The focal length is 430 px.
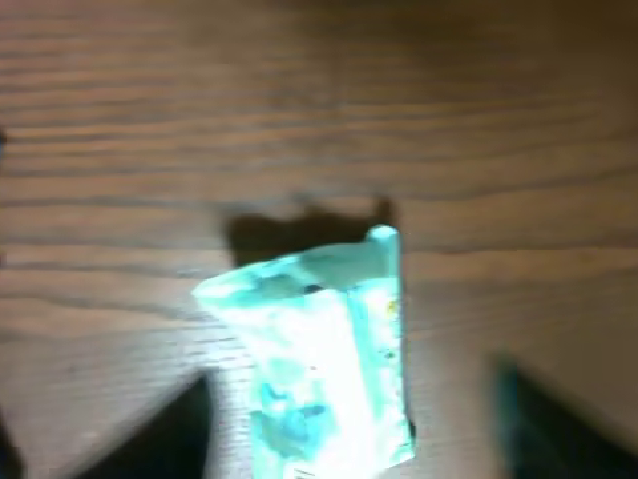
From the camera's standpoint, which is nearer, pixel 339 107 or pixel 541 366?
pixel 339 107

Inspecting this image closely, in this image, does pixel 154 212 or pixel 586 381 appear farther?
pixel 586 381

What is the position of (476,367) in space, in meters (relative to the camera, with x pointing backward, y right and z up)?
(-0.210, 0.079, -0.064)

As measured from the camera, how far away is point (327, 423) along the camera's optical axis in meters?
0.17

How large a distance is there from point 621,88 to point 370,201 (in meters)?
0.12

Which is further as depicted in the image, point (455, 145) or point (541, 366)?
point (541, 366)

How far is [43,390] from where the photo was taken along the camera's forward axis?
0.21m

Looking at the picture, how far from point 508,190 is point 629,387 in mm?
129

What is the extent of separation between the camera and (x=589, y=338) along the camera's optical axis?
20.8 cm

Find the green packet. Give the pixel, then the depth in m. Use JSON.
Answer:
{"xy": [322, 359], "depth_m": 0.163}

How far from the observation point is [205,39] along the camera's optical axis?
172 millimetres

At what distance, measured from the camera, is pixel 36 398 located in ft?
0.69

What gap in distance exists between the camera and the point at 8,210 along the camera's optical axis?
0.616 feet

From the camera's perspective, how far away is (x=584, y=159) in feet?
0.61

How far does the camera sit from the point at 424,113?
0.592 feet

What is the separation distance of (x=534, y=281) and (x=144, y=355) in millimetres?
188

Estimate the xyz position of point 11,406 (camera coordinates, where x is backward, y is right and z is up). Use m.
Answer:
(-0.211, -0.145, -0.079)

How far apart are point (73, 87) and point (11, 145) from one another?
36 mm
